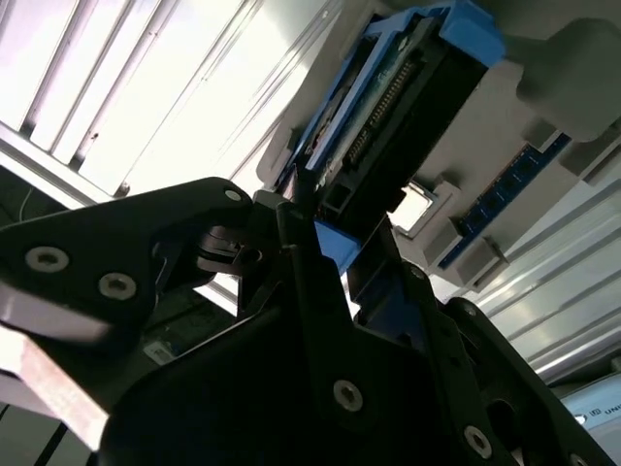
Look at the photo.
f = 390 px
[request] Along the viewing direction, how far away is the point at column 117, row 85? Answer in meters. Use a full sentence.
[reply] From the viewpoint of this photo, the point at column 117, row 85 is 0.272 metres away.
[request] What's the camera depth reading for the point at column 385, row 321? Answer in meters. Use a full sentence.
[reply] The depth of the point at column 385, row 321 is 0.112 metres.
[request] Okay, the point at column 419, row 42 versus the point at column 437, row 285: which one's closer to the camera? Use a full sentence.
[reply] Weighing the point at column 419, row 42 against the point at column 437, row 285 for camera distance, the nearer is the point at column 419, row 42.
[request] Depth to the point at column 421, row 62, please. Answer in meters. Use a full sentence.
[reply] The z-distance from the camera to the point at column 421, row 62 is 0.106 metres.
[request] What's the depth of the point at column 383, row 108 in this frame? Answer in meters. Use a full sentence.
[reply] The camera sees the point at column 383, row 108 at a depth of 0.115 metres.
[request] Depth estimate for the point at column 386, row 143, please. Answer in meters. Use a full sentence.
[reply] The depth of the point at column 386, row 143 is 0.114 metres.
